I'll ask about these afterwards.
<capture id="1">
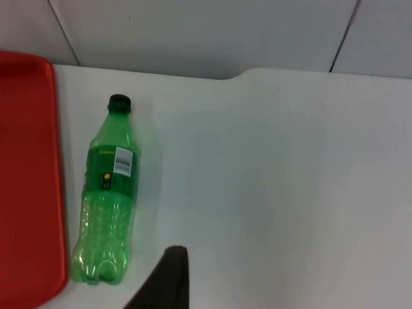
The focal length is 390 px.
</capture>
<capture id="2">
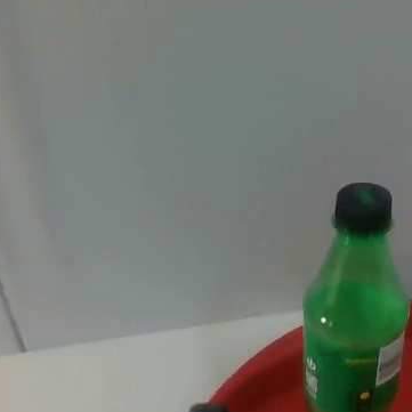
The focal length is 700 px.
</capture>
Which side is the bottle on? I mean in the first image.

Left.

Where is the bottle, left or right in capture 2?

Right.

